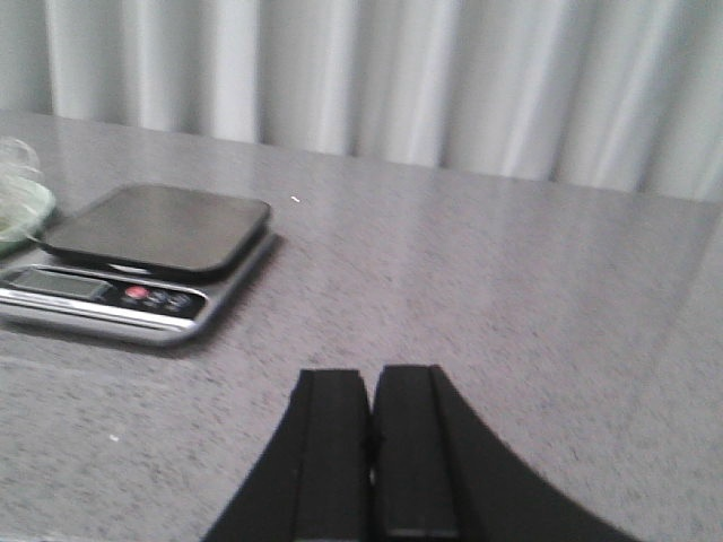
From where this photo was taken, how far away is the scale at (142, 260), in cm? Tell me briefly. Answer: Along the camera's viewing axis, the scale at (142, 260) is 38.4 centimeters out.
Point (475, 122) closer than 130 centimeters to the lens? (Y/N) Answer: Y
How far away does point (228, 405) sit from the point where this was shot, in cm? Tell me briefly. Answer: The camera sees point (228, 405) at a depth of 31.5 centimeters.
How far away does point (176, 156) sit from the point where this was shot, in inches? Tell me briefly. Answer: The camera is separated from point (176, 156) by 27.9 inches.
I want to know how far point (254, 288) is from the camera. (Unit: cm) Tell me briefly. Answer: The distance between the lens and point (254, 288) is 43.4 centimeters.
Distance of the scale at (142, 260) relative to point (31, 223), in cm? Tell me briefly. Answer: Measured in 3D, the distance from point (31, 223) to the scale at (142, 260) is 13.4 centimeters.
